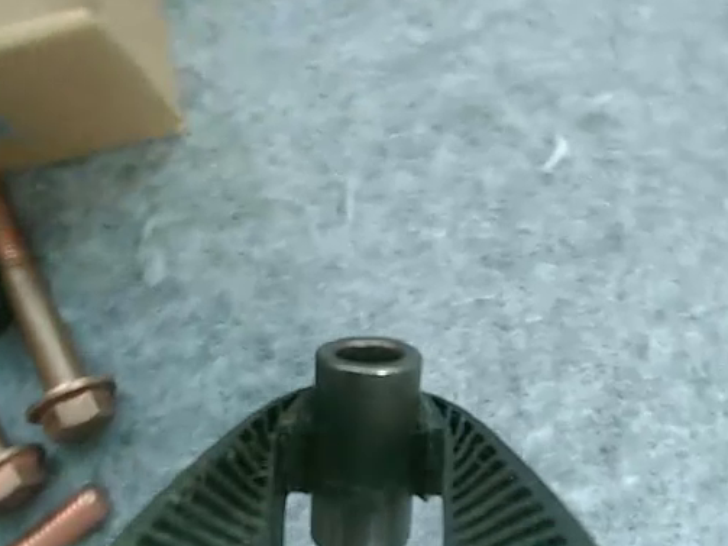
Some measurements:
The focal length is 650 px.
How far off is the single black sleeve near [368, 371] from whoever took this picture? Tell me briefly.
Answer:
About 10.5 centimeters.
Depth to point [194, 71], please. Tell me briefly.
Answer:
Somewhere near 18.9 centimeters.
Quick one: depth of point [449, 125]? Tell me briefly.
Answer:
Around 18.1 centimeters.
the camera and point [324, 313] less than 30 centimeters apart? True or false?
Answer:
True.
